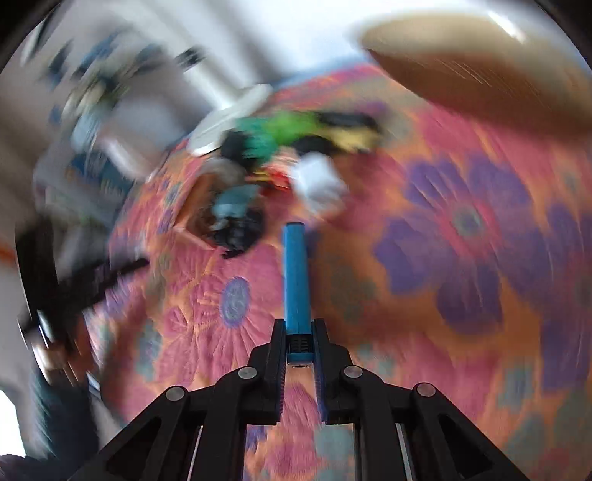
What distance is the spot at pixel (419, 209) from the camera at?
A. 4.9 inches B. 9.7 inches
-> A
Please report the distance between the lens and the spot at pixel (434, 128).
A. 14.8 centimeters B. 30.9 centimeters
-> A
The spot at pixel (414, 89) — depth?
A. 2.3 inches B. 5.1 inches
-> B
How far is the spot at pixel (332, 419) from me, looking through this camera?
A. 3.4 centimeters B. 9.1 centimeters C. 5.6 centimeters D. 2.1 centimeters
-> C
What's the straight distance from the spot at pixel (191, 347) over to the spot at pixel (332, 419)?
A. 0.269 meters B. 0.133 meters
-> B
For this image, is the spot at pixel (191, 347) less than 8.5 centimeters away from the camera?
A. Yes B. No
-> B
